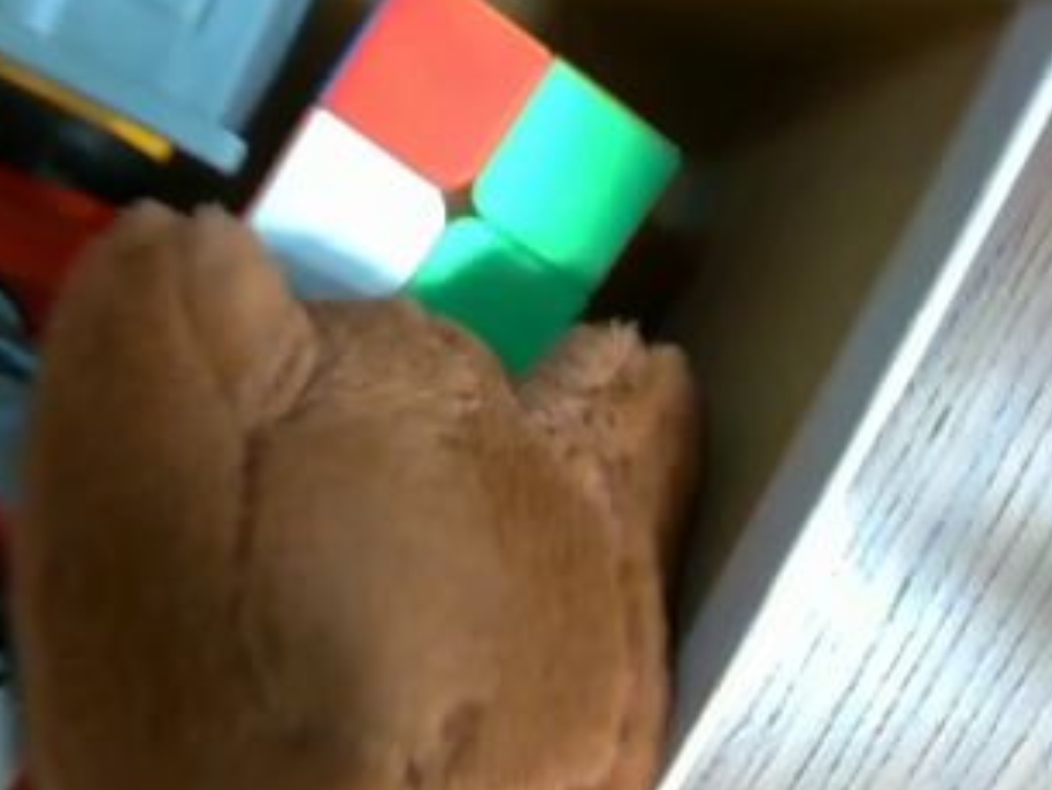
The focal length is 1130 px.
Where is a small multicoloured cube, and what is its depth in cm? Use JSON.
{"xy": [470, 174], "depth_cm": 16.2}
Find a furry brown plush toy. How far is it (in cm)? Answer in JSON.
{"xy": [346, 532], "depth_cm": 12.1}
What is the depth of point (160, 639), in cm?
12.3
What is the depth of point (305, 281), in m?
0.164
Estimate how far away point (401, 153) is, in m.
0.161
